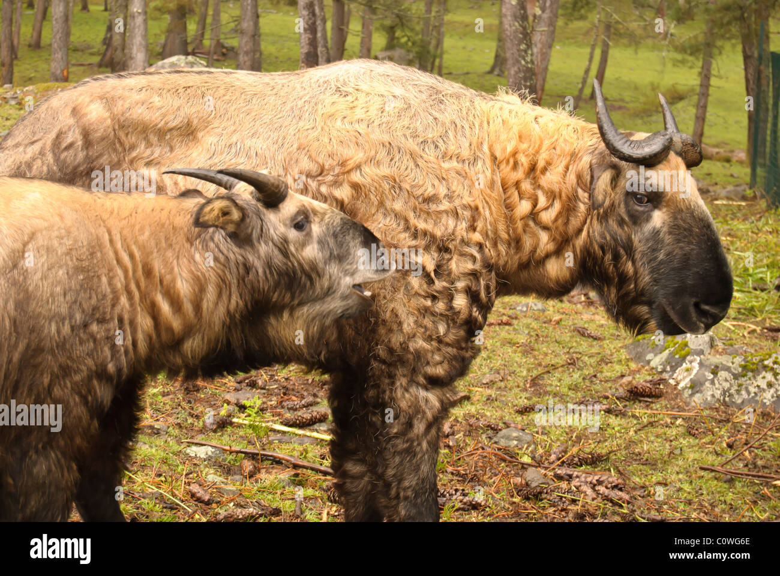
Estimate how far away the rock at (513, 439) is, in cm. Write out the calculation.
Edges: (496, 434), (531, 442)
Physical span ~ 25.5 cm
Span in pixels = sqrt((531 - 496)**2 + (442 - 434)**2) = 36 px
Focal length ~ 750 px
Distance from the camera = focal length * physical span / span in pixels = 750 * 25.5 / 36 = 531.2 cm
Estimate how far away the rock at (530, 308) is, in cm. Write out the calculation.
Edges: (515, 309), (545, 307)
Physical span ~ 32.2 cm
Span in pixels = sqrt((545 - 515)**2 + (309 - 307)**2) = 30 px
Distance from the camera = focal length * physical span / span in pixels = 750 * 32.2 / 30 = 805.0 cm
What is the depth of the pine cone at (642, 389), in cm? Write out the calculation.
Edges: (625, 390), (664, 391)
Physical span ~ 31.2 cm
Span in pixels = sqrt((664 - 625)**2 + (391 - 390)**2) = 39 px
Distance from the camera = focal length * physical span / span in pixels = 750 * 31.2 / 39 = 600.0 cm
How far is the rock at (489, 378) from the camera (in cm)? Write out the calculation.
Edges: (479, 383), (502, 375)
Physical span ~ 20.4 cm
Span in pixels = sqrt((502 - 479)**2 + (383 - 375)**2) = 24 px
Distance from the camera = focal length * physical span / span in pixels = 750 * 20.4 / 24 = 637.5 cm
